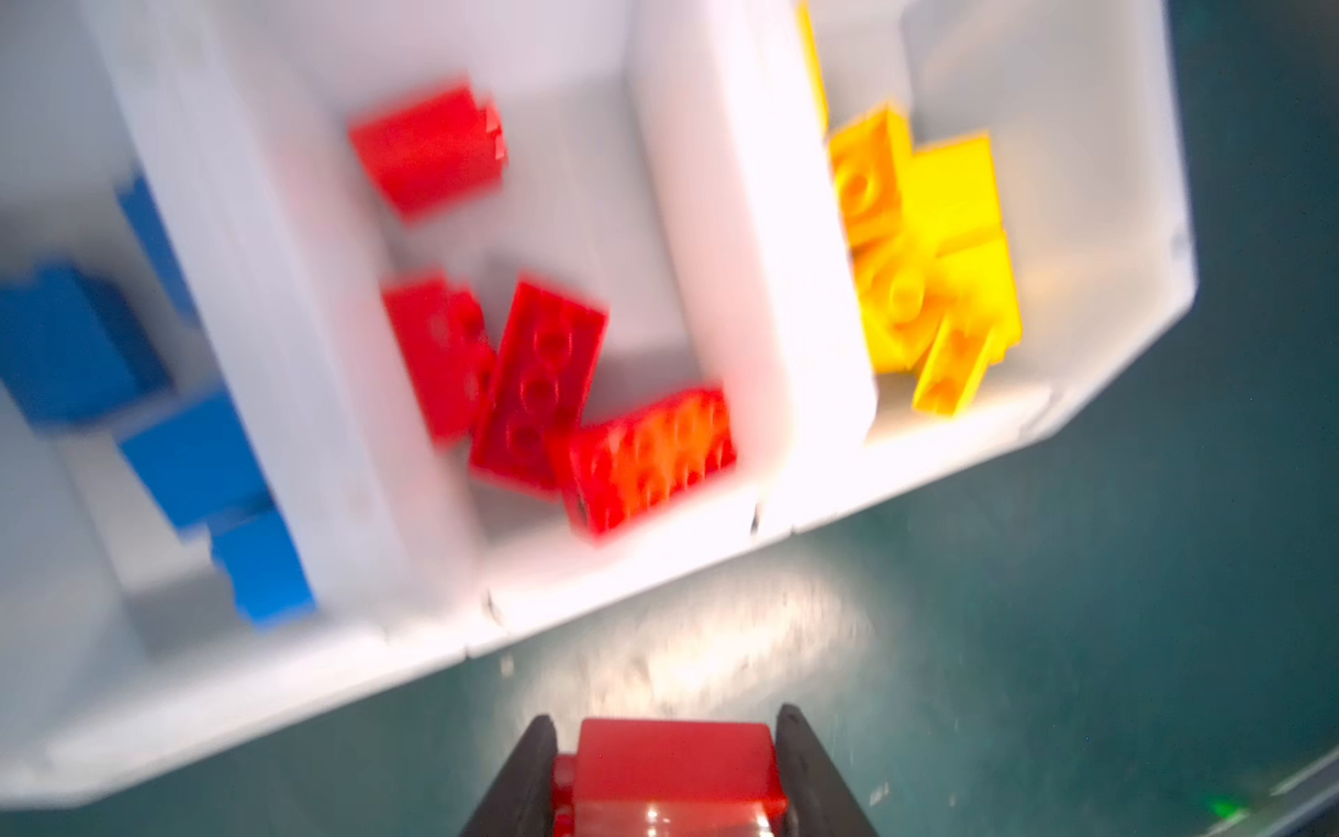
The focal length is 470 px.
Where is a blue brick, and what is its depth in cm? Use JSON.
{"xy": [192, 460], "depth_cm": 13.9}
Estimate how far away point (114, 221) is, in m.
0.15
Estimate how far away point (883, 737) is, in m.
0.23
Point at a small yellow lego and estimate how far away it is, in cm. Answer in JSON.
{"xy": [872, 146], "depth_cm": 15.3}
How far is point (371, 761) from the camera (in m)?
0.19
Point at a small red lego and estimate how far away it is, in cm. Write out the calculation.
Pixel: (555, 329)
Edges: (494, 373), (585, 400)
Size in pixels = √((585 - 494)² + (400 - 373)²) = 95 px
Physical size ≈ 3.1 cm
Depth = focal length · physical size / size in pixels = 470 · 3.1 / 95 = 15.3 cm
